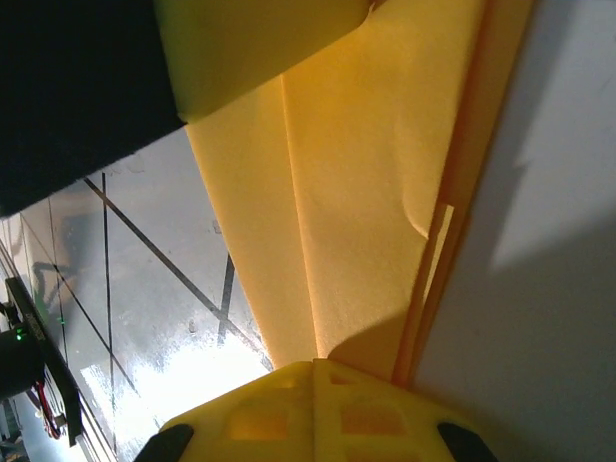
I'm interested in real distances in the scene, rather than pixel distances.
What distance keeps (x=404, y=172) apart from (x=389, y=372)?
0.137 ft

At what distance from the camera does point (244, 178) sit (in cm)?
10.4

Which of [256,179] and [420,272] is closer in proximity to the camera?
[420,272]

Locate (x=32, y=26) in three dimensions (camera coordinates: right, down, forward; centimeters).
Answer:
(-3.2, -2.4, 4.5)

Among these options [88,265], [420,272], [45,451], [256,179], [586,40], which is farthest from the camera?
[45,451]

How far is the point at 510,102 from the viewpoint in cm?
5.8

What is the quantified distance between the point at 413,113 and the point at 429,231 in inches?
0.80

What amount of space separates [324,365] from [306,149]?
0.152ft

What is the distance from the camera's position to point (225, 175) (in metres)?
0.11

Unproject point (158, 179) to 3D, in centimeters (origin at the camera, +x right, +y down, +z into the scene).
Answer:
(-5.4, -1.9, 14.2)

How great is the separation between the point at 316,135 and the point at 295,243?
27mm

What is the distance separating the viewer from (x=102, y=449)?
0.989 feet

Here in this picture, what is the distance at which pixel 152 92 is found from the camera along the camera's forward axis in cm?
5.1

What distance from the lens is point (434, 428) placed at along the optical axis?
6.1 cm

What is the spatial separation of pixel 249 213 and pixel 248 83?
0.05 meters

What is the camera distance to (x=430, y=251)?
0.230 ft

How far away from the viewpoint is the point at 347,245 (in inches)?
3.24

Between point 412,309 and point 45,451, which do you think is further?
point 45,451

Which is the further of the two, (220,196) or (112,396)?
(112,396)

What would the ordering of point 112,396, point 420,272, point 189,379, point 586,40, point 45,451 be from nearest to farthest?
point 586,40
point 420,272
point 189,379
point 112,396
point 45,451

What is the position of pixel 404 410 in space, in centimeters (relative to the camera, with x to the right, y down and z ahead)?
(1.7, 3.1, 6.7)

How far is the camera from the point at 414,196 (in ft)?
0.23

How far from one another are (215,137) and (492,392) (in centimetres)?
8.9
